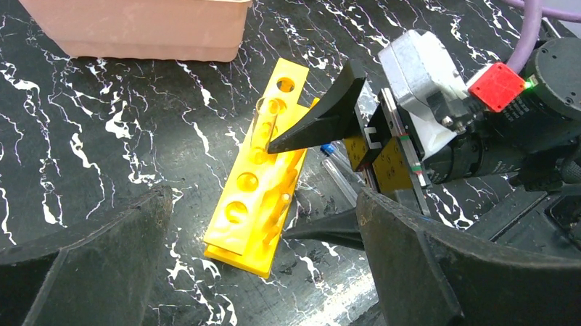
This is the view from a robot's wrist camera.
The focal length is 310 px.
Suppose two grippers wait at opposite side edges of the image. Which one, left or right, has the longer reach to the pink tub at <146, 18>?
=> Right.
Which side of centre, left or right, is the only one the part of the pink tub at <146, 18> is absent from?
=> Right.
